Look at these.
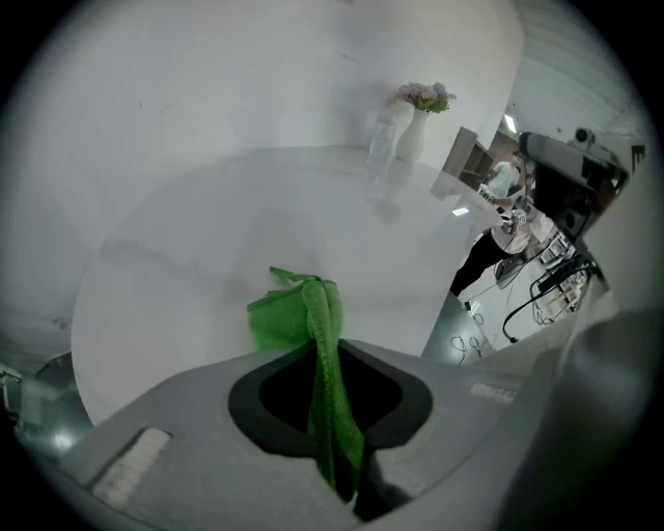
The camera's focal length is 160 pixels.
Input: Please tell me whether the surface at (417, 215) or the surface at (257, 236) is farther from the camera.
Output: the surface at (417, 215)
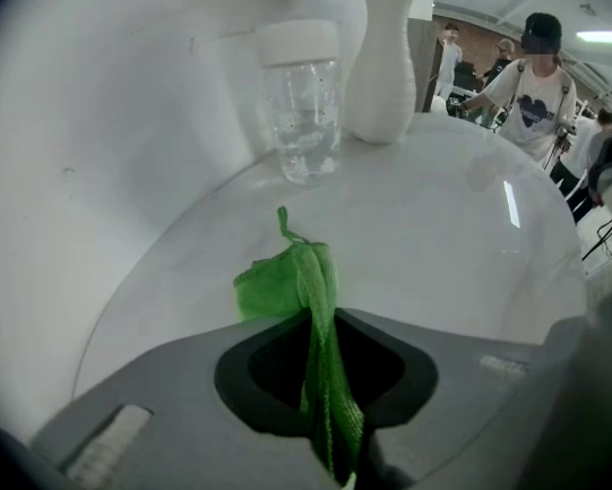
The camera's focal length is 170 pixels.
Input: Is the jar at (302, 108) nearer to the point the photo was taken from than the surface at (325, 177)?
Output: yep
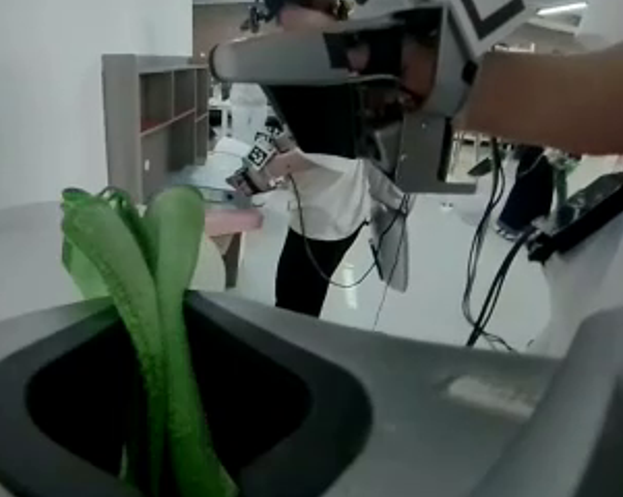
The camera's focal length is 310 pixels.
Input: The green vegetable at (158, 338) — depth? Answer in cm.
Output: 9.2 centimeters
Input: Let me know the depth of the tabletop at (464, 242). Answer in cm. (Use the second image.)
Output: 12.3 centimeters
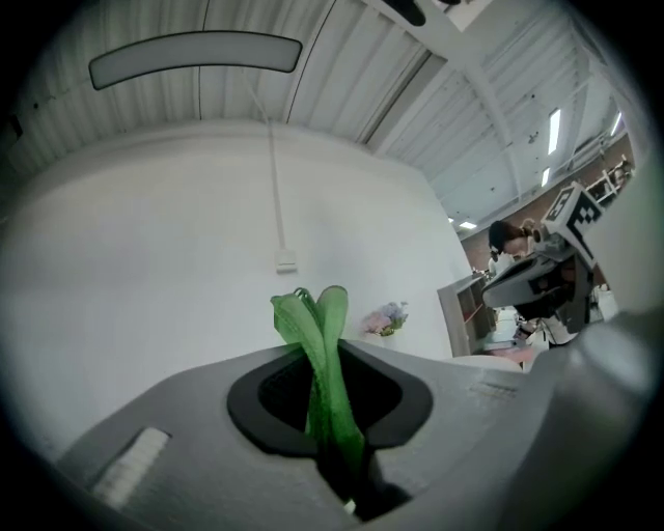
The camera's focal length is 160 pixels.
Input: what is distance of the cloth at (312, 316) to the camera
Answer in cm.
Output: 10.6 centimeters
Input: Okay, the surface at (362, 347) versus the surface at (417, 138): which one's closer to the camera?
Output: the surface at (362, 347)
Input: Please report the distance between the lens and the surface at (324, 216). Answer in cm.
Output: 82.6 centimeters
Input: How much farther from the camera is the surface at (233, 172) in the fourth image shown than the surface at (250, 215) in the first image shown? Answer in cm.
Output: 49.9 centimeters
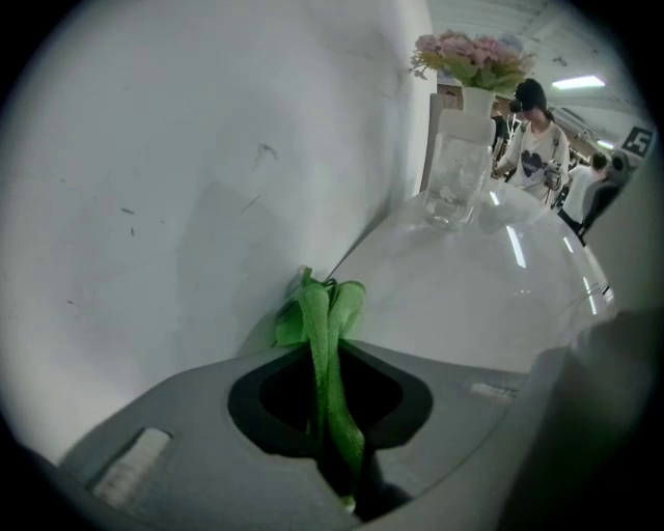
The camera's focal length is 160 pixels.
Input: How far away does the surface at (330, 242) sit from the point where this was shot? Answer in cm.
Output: 14.2 centimeters
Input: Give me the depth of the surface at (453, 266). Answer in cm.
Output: 14.8 centimeters
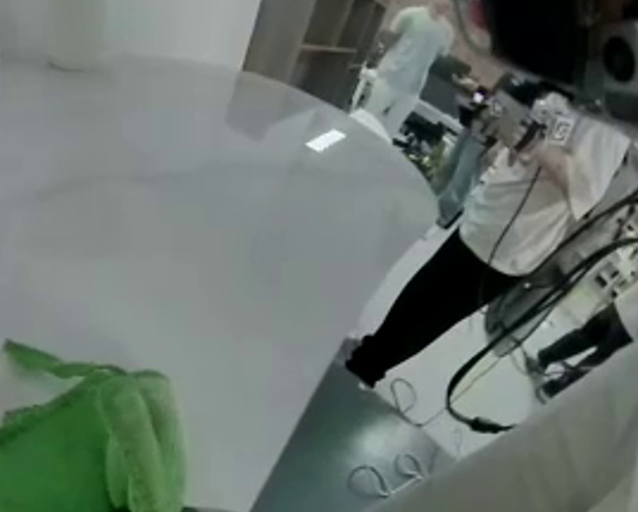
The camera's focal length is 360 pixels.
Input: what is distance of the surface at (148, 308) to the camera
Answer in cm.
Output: 14.6 centimeters
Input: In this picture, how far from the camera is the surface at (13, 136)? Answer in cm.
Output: 20.0 centimeters
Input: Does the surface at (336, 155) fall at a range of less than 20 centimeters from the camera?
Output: nope
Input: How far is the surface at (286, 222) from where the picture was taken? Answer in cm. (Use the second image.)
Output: 16.0 centimeters
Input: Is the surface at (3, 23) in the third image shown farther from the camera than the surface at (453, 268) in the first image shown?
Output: yep
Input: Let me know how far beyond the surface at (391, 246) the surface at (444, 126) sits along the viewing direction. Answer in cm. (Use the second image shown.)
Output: 9.7 centimeters
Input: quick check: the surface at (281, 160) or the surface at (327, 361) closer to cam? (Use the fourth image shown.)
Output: the surface at (327, 361)
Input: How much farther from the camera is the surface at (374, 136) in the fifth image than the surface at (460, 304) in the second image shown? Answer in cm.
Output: 4.3 centimeters
